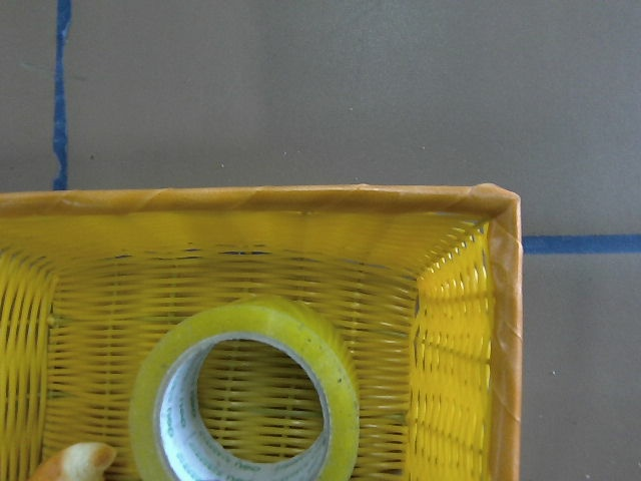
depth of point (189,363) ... 22.9 centimetres.
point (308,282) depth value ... 26.0 centimetres.
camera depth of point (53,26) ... 29.5 centimetres.
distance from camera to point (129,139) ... 28.6 centimetres.
